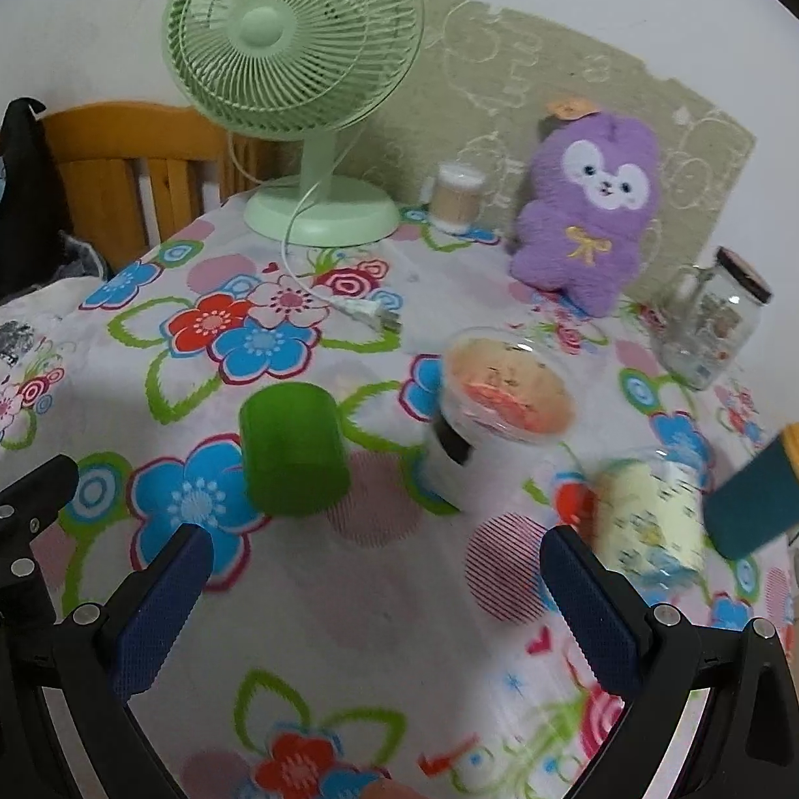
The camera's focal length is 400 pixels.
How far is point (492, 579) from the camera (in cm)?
19.1
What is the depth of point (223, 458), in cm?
21.2
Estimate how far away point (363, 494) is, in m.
0.212
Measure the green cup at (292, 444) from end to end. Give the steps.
Actual size ≈ 6.6 cm
Endpoints: (284, 382), (303, 515)
Size in pixels = √((303 − 284)² + (515 − 382)²) = 134 px
